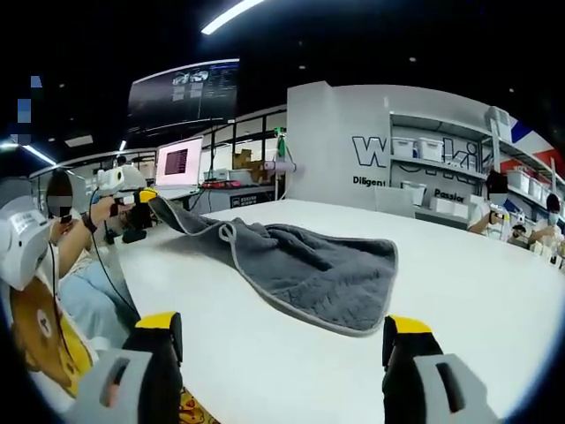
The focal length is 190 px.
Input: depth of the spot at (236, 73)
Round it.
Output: ~59 centimeters.
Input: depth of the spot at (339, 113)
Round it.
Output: ~238 centimeters.
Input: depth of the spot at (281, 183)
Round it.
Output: ~296 centimeters.
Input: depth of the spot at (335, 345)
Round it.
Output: ~19 centimeters.
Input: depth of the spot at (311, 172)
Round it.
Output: ~283 centimeters.
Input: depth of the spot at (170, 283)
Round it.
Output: ~30 centimeters.
